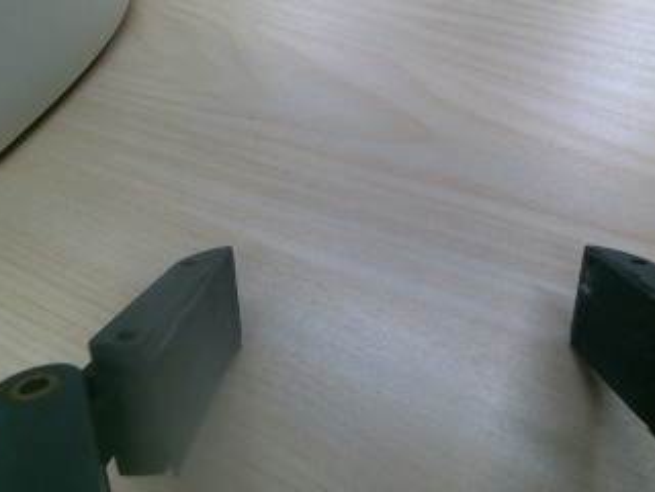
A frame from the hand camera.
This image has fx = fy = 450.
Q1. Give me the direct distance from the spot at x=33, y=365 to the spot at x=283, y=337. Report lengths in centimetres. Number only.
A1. 7.1

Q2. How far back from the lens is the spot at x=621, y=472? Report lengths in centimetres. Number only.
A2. 10.0

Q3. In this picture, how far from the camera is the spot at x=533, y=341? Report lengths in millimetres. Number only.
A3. 116

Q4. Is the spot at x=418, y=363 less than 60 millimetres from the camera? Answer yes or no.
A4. no

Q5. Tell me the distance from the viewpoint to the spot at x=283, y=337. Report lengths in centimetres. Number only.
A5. 12.5

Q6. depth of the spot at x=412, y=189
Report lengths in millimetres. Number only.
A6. 140

